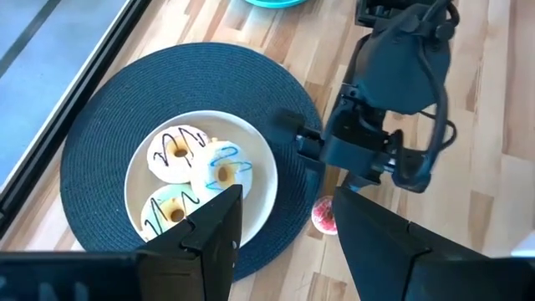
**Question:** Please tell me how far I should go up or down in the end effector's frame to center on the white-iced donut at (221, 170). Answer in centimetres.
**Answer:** It's 8.1 cm down in the gripper's frame.

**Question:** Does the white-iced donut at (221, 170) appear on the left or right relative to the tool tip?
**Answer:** Left.

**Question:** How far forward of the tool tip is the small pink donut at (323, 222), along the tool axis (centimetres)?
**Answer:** Looks like 20.5 cm.

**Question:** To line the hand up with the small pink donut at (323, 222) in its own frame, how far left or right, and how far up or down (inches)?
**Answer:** The gripper should go 2.4 in to the right and 5.9 in down.

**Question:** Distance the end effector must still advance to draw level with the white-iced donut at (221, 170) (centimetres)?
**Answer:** 21.8 cm more.

